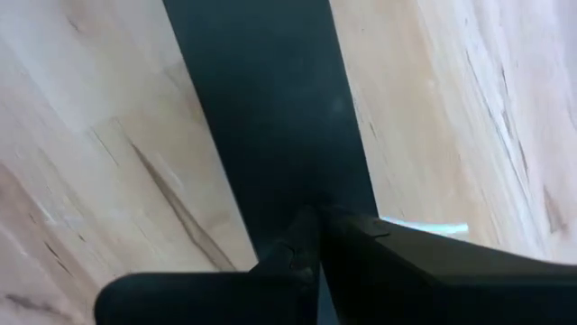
how much farther is the point at [555, 63] compared to the point at [27, 166]
(in centimeters)
approximately 5.0 cm
how much farther is the point at [403, 89] compared to the point at [109, 151]
(in centimeters)
approximately 2.6 cm
Depth of the point at [385, 40] from the viewer? (in centimeters)
approximately 14.2 cm
Give me the range from the camera to the point at [88, 291]. (in centimeters)
approximately 13.5 cm
Depth estimate for the point at [138, 187], please. (in centimeters)
approximately 13.0 cm
